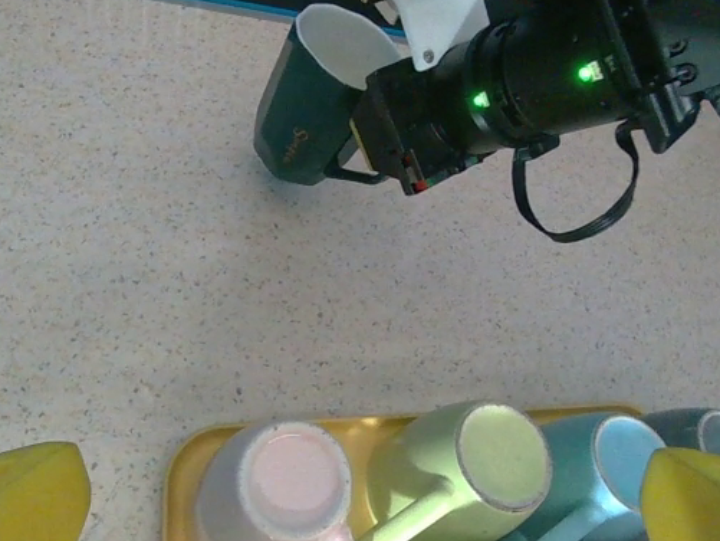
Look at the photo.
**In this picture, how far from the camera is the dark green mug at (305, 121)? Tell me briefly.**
Approximately 363 millimetres.

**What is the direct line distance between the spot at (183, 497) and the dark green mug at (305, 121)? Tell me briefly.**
approx 241 millimetres

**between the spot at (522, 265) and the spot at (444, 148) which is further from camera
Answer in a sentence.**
I'd go with the spot at (522, 265).

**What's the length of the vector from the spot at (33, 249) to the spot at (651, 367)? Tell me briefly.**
Around 509 millimetres.

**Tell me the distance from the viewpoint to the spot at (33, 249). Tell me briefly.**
374 millimetres from the camera.

